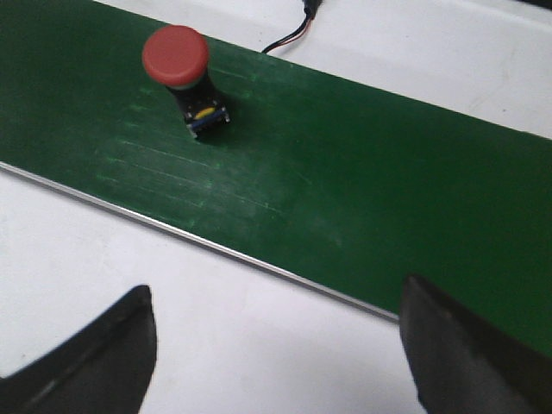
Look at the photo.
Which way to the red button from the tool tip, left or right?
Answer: left
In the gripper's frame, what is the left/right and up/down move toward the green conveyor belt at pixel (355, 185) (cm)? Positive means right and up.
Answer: 5.2, -2.4
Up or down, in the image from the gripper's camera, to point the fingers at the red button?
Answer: up
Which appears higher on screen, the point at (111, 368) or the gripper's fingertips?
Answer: the gripper's fingertips
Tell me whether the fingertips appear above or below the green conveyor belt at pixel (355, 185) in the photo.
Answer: below
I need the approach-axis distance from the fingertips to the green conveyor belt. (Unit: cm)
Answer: 17.8
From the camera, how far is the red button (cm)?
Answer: 22.8
